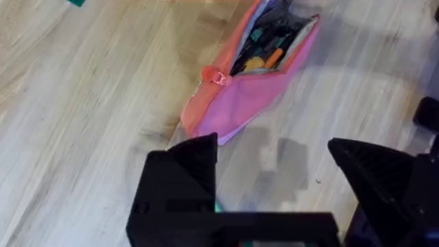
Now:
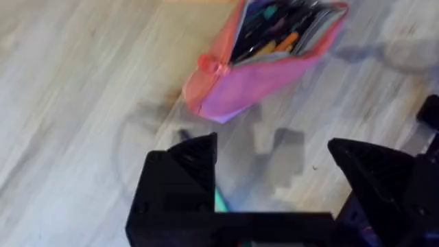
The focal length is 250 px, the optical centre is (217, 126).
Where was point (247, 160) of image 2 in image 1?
[251, 179]
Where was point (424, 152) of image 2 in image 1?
[425, 153]
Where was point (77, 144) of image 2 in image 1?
[85, 178]
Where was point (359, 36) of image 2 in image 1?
[346, 48]
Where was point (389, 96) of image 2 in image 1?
[383, 102]
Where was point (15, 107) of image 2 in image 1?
[25, 148]
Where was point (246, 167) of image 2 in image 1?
[250, 186]
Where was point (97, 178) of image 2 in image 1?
[105, 210]
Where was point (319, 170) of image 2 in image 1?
[323, 183]
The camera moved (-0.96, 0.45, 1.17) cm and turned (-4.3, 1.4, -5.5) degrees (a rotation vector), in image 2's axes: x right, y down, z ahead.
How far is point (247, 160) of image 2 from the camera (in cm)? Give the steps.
In image 1: (251, 179)
Lens distortion: small
Without the rotation = (251, 179) rotated by (4.3, -1.4, 5.5) degrees = (240, 162)
Shift in x = 240 − 247 = -7 px, too small to triangulate
Estimated depth ≈ 35.5 cm
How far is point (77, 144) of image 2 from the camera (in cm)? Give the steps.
In image 1: (85, 178)
Lens distortion: small
Without the rotation = (85, 178) rotated by (4.3, -1.4, 5.5) degrees = (75, 146)
Shift in x = 75 − 77 = -2 px, too small to triangulate
Estimated depth ≈ 33.7 cm
